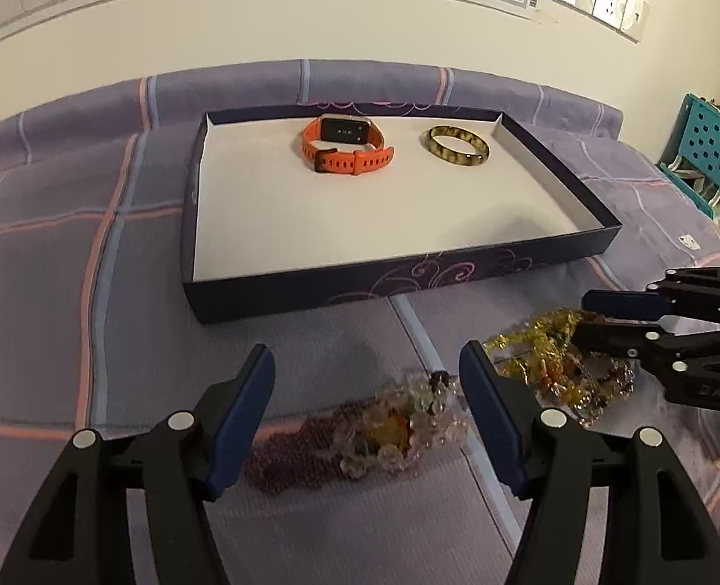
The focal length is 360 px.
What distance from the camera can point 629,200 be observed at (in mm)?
308

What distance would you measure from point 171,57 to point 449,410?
15.33 inches

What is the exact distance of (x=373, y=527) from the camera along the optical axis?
11.9 cm

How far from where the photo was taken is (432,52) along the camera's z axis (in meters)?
0.349

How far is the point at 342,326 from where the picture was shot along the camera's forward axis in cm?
17.7

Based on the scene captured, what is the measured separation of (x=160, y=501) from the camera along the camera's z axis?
5.2 cm

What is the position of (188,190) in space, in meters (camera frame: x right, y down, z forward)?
(-0.099, -0.057, 0.182)

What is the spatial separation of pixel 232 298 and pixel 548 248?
18.5 centimetres

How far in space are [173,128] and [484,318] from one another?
0.991 ft

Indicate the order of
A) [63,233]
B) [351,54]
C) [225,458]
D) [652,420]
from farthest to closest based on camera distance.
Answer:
[351,54], [63,233], [652,420], [225,458]

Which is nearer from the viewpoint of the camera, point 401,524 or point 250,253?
point 401,524

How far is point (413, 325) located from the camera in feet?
0.598

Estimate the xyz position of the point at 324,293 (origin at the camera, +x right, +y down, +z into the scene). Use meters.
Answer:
(-0.017, 0.000, 0.172)

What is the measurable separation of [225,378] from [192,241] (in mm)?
70

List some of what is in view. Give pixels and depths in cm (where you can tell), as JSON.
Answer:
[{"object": "yellow-brown bangle", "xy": [457, 145]}, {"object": "purple plaid sheet", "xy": [43, 289]}, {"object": "dark blue tray", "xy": [305, 289], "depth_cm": 16.5}, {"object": "orange watch", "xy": [346, 151]}, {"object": "teal chair", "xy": [706, 143]}]

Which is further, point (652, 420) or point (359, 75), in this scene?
point (359, 75)

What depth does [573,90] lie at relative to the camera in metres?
0.435

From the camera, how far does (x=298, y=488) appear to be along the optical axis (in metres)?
0.125
